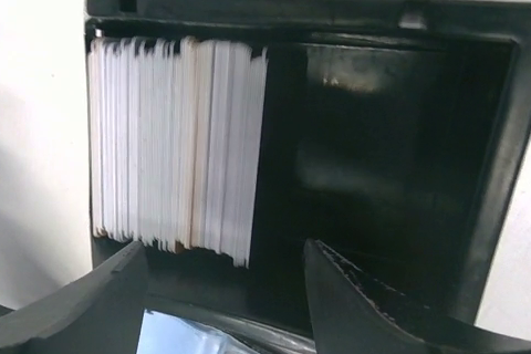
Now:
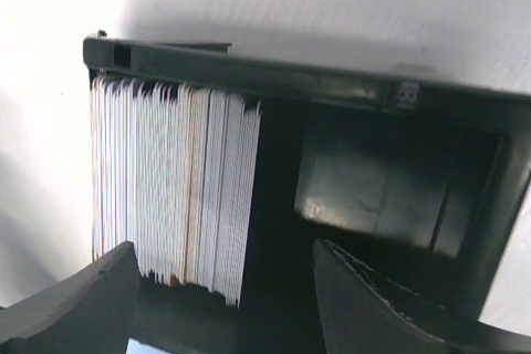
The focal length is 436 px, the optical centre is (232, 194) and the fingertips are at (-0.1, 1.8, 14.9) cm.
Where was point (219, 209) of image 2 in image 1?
[226, 166]
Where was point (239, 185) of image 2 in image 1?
[246, 137]
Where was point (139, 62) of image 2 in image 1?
[146, 6]
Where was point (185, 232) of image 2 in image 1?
[190, 195]
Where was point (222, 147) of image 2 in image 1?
[228, 99]
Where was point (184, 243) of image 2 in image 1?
[189, 207]
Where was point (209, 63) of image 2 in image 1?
[218, 0]
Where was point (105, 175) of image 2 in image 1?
[106, 144]
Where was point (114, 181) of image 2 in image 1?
[115, 149]
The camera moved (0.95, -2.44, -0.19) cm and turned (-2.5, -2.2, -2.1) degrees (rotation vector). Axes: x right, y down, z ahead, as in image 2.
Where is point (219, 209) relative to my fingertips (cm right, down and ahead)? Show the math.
In image 1: (226, 166)
Lens distortion: small
With the camera's turn undone = (226, 166) rotated by (2.5, 2.2, 2.1) degrees = (244, 147)
Shift in y = 147 - 209 = -62 px
Pixels from centre = 147 - 194 = -47 px
Depth = (focal length * move down - pixels from centre * move ahead) / shift = (436 * (-2.44) - (-47) * (-0.19)) / (-62) = (-1063.84 - 8.93) / (-62) = -1072.77 / (-62) = 17.3 cm
Right of the camera = (x - centre x) * depth / focal length = (219 - 232) * 17.3 / 436 = -0.5 cm
Down from the camera = (y - centre y) * depth / focal length = (209 - 194) * 17.3 / 436 = 0.6 cm
Offset = (right, down, depth) - fingertips = (-0.5, 0.6, 17.3) - (-0.1, 1.8, 14.9) = (-0.4, -1.2, 2.4) cm
If I closed now, would that point be between the fingertips? no
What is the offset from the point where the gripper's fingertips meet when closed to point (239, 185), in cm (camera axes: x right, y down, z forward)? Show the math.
In image 1: (246, 137)
Lens distortion: small
With the camera's turn undone = (246, 137) rotated by (2.5, 2.2, 2.1) degrees = (265, 118)
Shift in y = 118 - 185 = -67 px
Pixels from centre = 118 - 194 = -76 px
Depth = (focal length * move down - pixels from centre * move ahead) / shift = (436 * (-2.44) - (-76) * (-0.19)) / (-67) = (-1063.84 - 14.44) / (-67) = -1078.28 / (-67) = 16.1 cm
Right of the camera = (x - centre x) * depth / focal length = (239 - 232) * 16.1 / 436 = 0.3 cm
Down from the camera = (y - centre y) * depth / focal length = (185 - 194) * 16.1 / 436 = -0.3 cm
Offset = (right, down, depth) - fingertips = (0.3, -0.3, 16.1) - (-0.1, 1.8, 14.9) = (0.4, -2.1, 1.2) cm
If I closed now, would that point be between the fingertips? no
